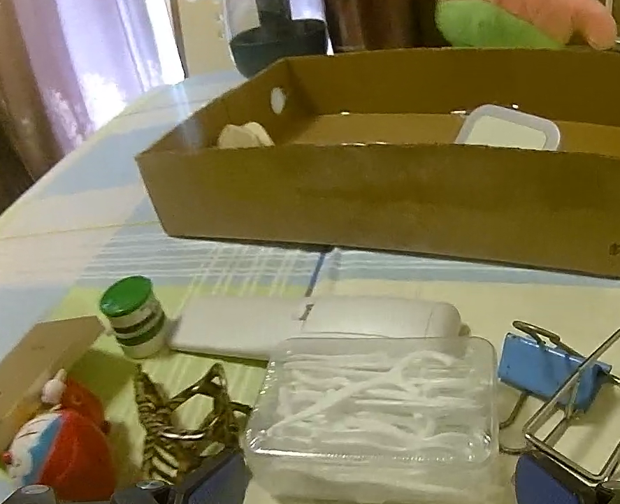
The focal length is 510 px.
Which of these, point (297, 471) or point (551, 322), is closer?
point (297, 471)

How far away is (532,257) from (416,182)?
0.069 metres

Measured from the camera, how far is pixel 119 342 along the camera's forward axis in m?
0.261

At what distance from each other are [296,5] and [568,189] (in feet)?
1.690

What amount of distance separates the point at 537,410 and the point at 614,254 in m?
0.101

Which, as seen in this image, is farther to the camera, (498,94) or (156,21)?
(156,21)

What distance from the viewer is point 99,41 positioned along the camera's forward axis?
63.58 inches

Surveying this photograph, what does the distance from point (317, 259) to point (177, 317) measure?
0.285 feet

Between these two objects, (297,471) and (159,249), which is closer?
(297,471)

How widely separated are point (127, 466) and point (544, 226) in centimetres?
22.0

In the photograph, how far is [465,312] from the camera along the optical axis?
235mm

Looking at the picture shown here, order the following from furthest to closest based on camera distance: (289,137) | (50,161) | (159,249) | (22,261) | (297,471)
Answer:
1. (50,161)
2. (289,137)
3. (22,261)
4. (159,249)
5. (297,471)

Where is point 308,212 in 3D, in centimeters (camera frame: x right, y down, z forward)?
(-0.1, -2.2, 29.3)

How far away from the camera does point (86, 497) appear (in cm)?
17.0

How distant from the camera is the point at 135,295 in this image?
256 mm

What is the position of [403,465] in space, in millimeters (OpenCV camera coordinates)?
(30, 69, 158)

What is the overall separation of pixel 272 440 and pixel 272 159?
158 mm

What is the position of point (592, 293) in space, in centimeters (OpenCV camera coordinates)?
(13.4, 1.7, 22.4)

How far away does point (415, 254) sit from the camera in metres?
0.280

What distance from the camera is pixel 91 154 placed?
0.573 meters

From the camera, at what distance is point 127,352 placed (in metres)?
0.261

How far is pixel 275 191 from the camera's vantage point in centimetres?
29.4

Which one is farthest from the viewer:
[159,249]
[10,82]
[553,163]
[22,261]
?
[10,82]
